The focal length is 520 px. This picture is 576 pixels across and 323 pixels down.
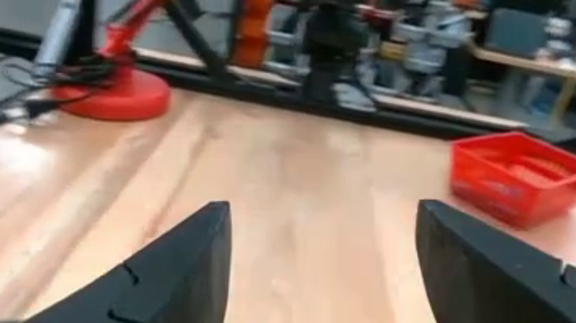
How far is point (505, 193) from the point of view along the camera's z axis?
20.86 inches

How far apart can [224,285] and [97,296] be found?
0.111 feet

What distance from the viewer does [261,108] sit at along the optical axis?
0.715m

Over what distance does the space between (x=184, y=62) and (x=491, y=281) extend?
2.422 feet

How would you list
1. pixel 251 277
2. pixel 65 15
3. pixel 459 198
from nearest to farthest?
pixel 251 277, pixel 459 198, pixel 65 15

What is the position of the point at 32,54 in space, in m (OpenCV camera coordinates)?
(-0.364, -0.152, 0.713)

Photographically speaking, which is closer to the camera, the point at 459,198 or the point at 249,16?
the point at 459,198

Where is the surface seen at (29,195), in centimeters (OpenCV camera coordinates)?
(-20.8, 2.7, 40.9)

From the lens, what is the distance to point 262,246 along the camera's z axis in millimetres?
412

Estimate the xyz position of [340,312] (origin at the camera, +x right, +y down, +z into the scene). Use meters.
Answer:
(0.035, 0.103, 0.359)

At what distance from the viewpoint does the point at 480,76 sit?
2758 mm

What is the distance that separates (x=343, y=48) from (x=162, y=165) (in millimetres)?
333

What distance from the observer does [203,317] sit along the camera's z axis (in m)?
0.082

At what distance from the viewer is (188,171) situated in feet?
1.645

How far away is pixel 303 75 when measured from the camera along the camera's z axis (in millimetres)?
753

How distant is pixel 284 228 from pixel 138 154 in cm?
17.4

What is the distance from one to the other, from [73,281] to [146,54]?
1.597 feet

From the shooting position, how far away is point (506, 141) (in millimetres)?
631

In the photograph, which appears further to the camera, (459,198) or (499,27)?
(499,27)

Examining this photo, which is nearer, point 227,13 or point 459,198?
point 459,198

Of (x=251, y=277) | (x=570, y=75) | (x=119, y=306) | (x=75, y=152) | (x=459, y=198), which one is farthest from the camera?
(x=570, y=75)

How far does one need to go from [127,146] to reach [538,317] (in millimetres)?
501

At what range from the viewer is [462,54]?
102.35 inches
